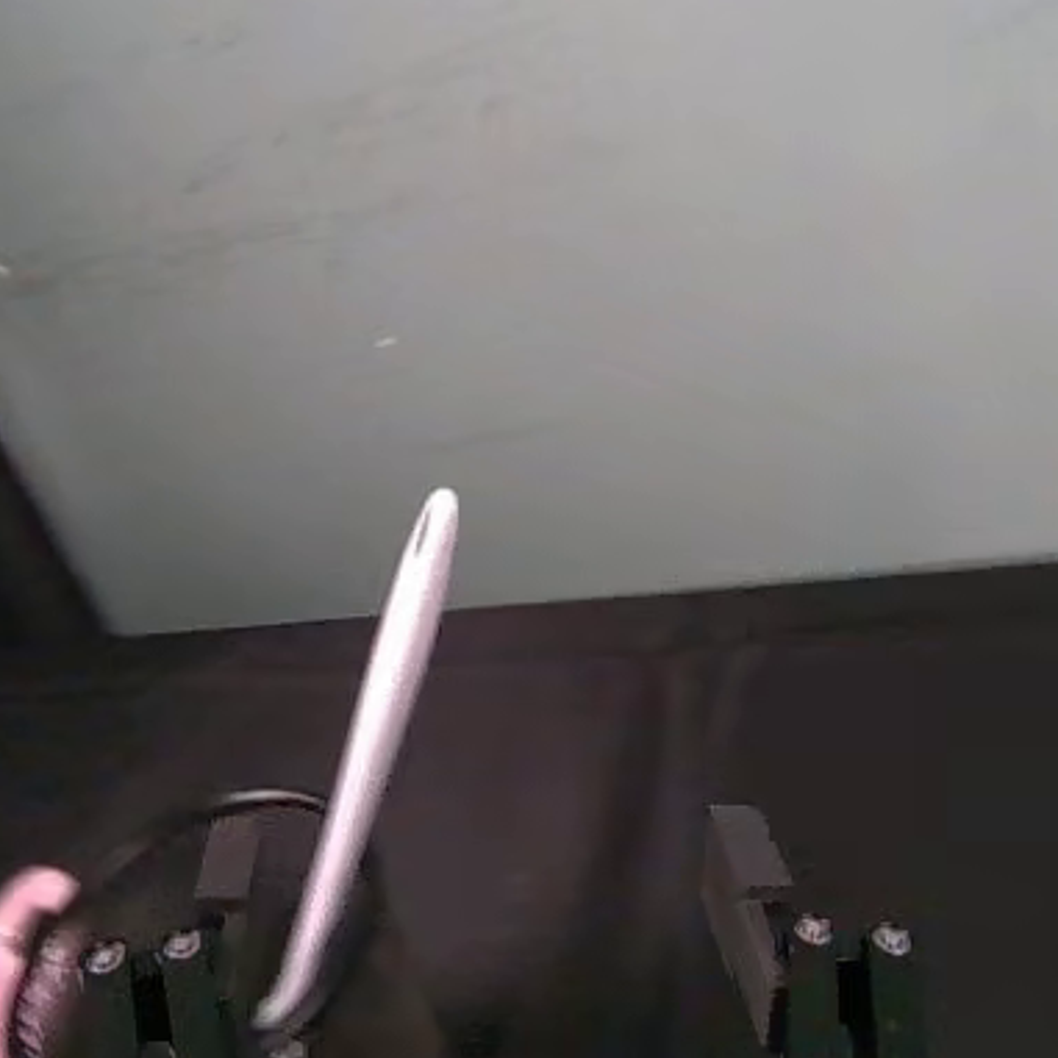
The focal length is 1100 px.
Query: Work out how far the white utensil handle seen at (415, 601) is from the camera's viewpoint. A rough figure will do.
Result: 22 cm
